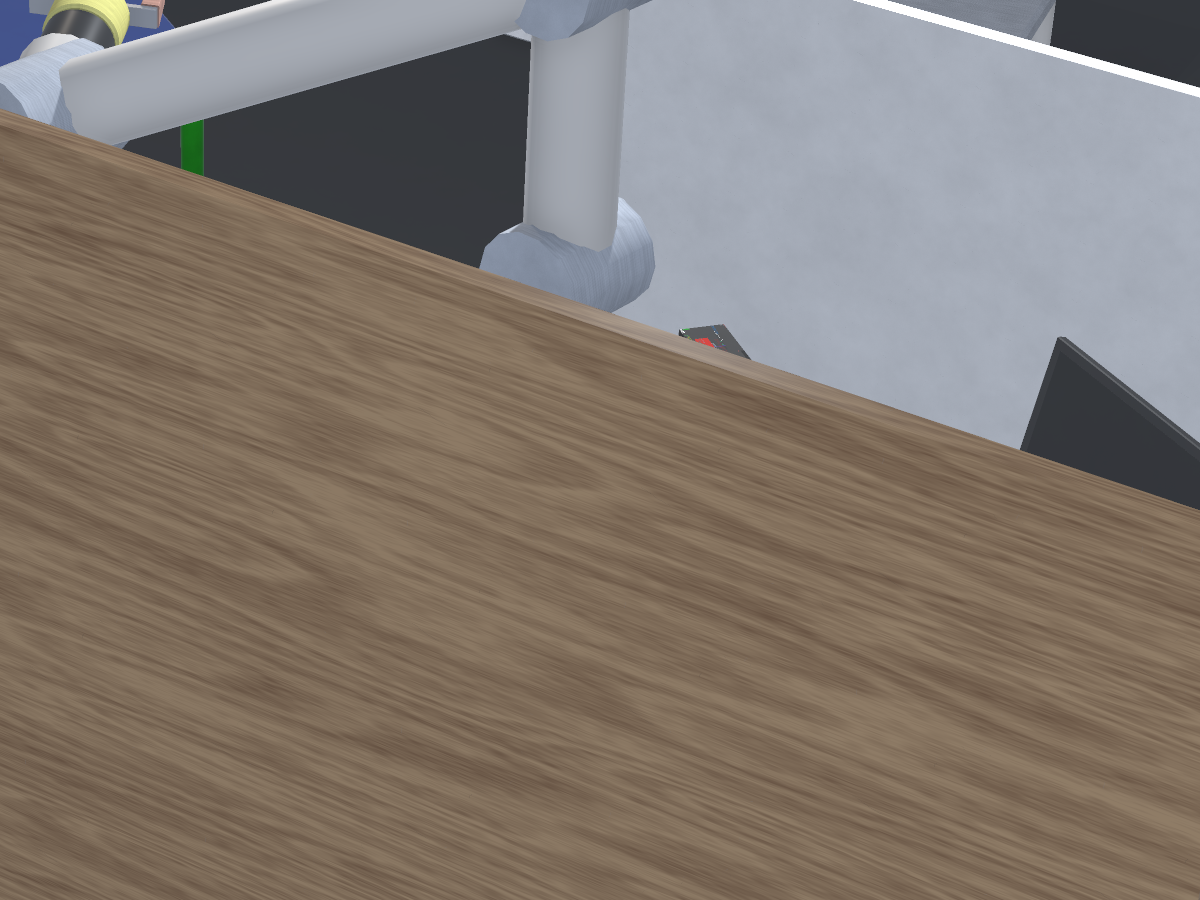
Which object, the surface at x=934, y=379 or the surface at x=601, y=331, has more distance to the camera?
surface at x=934, y=379
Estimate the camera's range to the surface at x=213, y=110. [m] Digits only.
2.82
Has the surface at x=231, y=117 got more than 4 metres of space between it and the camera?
yep
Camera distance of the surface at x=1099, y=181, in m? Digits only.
3.19
